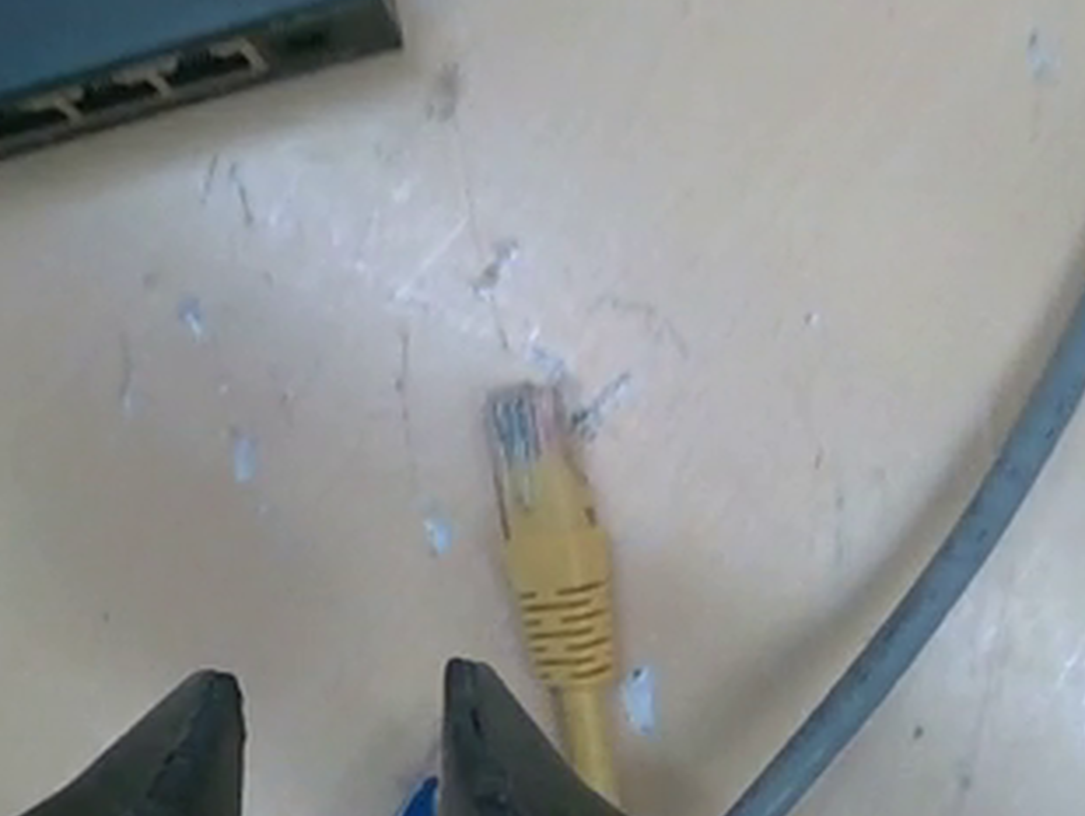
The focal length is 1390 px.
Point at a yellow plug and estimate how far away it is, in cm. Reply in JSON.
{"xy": [558, 544], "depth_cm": 20.1}
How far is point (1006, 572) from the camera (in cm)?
19.9
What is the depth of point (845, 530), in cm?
20.3
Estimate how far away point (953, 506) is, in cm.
20.1
